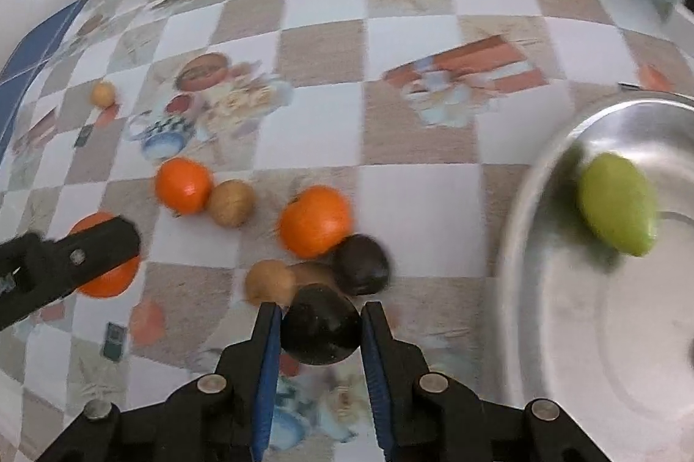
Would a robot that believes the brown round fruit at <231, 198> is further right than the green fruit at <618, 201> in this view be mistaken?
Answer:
yes
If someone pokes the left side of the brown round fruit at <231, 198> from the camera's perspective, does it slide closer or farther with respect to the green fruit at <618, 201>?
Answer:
closer
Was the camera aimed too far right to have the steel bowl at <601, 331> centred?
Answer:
no
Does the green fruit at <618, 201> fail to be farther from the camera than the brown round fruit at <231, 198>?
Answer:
yes
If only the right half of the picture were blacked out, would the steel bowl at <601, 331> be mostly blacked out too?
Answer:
yes
